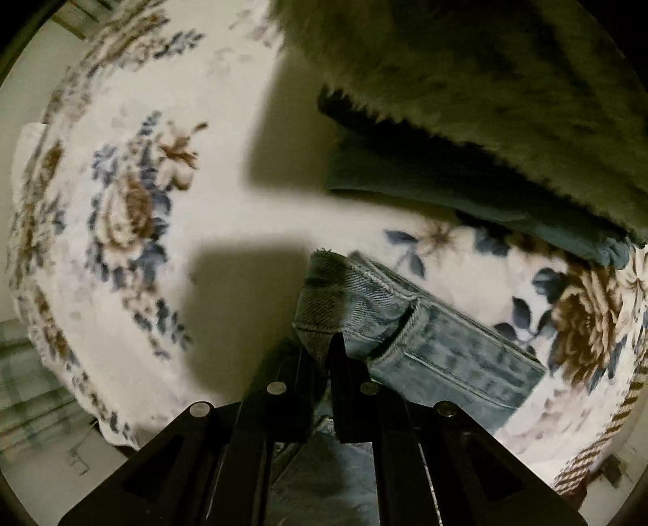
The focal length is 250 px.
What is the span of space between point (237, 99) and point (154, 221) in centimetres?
13.2

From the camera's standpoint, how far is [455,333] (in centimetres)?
15.0

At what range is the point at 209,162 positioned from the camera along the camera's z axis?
173 mm

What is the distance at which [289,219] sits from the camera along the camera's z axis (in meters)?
0.170

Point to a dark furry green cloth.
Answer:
(506,81)

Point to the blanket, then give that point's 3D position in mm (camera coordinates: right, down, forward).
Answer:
(162, 202), at (-143, -64, 183)

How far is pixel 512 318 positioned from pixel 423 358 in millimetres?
88

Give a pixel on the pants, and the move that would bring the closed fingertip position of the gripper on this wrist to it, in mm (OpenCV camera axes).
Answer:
[425, 344], offset (69, 11, 25)

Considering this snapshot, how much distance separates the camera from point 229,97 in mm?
169

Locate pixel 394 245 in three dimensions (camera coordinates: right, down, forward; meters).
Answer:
(0.049, -0.020, 0.164)

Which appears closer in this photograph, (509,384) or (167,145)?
(509,384)

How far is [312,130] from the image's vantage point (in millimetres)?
168

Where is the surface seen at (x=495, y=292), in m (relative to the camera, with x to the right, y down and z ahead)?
(0.133, 0.014, 0.158)

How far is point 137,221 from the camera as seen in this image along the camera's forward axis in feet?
0.615

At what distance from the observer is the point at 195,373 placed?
19.6 centimetres

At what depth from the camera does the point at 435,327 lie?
152 millimetres

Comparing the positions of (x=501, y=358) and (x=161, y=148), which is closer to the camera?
(x=501, y=358)

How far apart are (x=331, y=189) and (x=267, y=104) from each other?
9.8 cm

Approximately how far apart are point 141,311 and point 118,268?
2.18 inches

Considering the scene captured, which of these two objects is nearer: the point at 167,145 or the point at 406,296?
the point at 406,296
